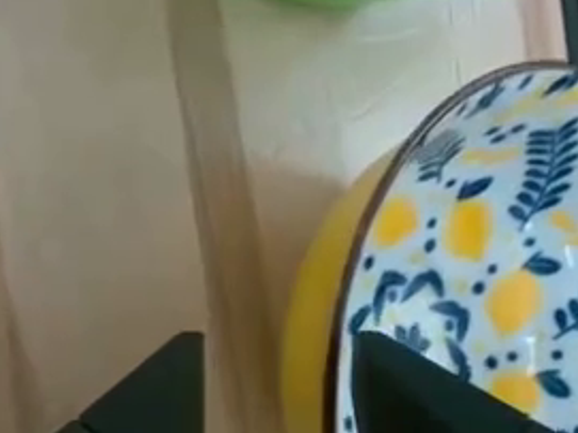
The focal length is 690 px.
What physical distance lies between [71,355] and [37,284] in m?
0.016

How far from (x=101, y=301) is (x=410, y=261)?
7.0cm

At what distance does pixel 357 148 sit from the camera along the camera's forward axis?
181mm

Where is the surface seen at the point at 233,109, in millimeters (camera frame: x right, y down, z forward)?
(-13, -25, 161)

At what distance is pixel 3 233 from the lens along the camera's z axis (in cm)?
13.0

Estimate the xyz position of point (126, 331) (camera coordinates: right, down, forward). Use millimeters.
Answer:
(-34, 24, 143)

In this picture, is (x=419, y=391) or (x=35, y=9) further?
(x=35, y=9)

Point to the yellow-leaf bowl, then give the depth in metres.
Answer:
[536, 318], 0.176 metres

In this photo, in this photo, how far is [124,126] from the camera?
0.145 meters

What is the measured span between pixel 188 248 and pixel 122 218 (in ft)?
0.055

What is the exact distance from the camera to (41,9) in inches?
5.39

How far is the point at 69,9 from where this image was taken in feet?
0.461

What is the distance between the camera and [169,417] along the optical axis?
0.242 ft

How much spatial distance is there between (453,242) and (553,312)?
3.3 centimetres

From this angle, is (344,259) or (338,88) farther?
(338,88)

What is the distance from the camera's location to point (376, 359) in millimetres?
97

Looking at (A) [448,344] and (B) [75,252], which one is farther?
(A) [448,344]

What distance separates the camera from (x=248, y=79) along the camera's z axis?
0.164 meters
